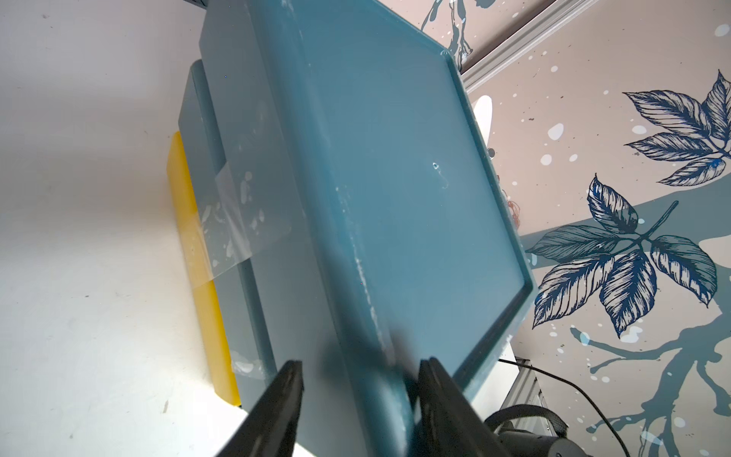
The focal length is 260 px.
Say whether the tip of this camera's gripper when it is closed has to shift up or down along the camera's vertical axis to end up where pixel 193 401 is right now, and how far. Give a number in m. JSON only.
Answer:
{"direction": "down", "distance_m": 0.095}

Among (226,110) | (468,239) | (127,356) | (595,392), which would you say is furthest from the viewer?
(595,392)

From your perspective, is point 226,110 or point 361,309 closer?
point 361,309

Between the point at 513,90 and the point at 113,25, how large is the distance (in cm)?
77.9

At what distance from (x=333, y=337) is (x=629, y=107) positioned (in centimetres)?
75.8

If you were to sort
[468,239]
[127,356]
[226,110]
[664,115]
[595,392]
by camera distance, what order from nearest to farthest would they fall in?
[226,110] < [468,239] < [127,356] < [664,115] < [595,392]

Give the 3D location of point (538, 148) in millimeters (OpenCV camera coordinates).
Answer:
(445, -177, 642)

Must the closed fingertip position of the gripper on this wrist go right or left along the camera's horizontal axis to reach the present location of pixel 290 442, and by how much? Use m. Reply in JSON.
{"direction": "left", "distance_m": 0.022}

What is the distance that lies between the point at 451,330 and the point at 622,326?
71.3cm

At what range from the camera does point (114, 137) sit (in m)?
0.239

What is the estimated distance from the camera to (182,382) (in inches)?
8.71

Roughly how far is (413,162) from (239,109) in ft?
0.307

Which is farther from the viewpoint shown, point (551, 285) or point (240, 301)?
point (551, 285)

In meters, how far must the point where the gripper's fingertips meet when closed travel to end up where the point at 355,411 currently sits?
0.014

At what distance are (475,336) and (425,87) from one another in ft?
0.511

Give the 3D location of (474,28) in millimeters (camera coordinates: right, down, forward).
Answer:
(274, -444, 621)

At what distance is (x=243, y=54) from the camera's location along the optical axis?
11.8cm

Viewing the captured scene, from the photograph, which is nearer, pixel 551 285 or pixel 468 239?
pixel 468 239

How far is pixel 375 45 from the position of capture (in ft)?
0.495

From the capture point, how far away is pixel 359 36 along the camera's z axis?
0.143m

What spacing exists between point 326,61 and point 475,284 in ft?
0.458

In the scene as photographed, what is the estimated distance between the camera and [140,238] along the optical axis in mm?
230

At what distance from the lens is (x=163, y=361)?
0.217 m

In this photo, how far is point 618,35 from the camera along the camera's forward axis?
20.70 inches

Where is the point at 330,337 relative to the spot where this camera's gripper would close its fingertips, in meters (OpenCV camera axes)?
(-0.011, -0.013, -0.005)

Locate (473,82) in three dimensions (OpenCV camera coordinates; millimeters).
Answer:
(316, -373, 723)

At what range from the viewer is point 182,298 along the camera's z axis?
0.781 ft
